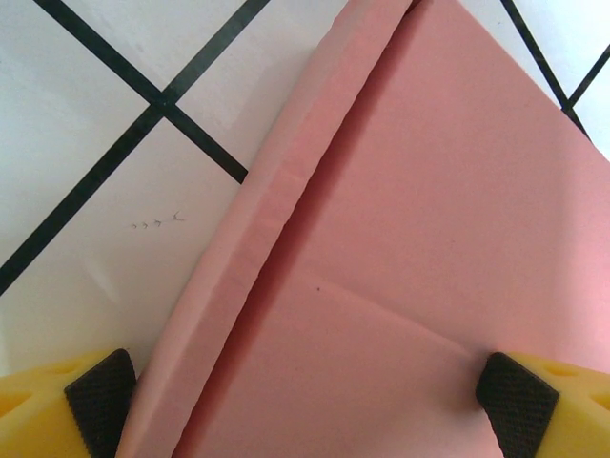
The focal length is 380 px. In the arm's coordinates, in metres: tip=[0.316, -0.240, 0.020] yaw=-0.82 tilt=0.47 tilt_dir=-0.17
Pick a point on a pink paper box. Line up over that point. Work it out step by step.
Pink paper box: at (443, 240)
Where the gripper would land: (308, 368)
Gap right in the picture: about 0.026 m
Gap up in the picture: about 0.033 m
Picture right, in the arm's axes = (cos(yaw), sin(yaw)) = (cos(-0.82), sin(-0.82)) = (0.682, -0.731)
Picture up, in the arm's axes = (-sin(yaw), cos(yaw)) = (0.731, 0.682)
Move = gap right * picture right + gap up * picture up = 0.026 * (0.682, -0.731) + 0.033 * (0.731, 0.682) = (0.042, 0.004) m
Target = tip + move = (0.316, -0.240) + (0.042, 0.004) = (0.358, -0.236) m
Distance to move = sqrt(0.042^2 + 0.004^2) = 0.042 m
Already lined up (within 0.02 m)? 0.042 >= 0.02, so no
